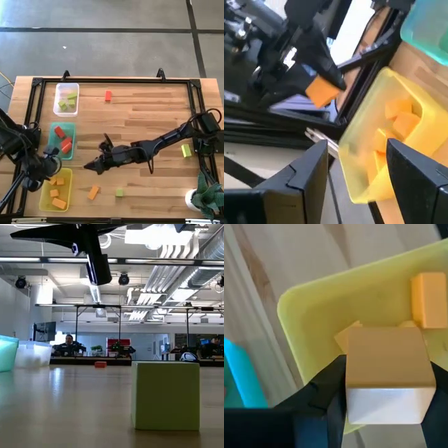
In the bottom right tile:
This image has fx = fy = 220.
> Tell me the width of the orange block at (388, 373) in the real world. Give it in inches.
1.2 in
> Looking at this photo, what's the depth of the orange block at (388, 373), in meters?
0.076 m
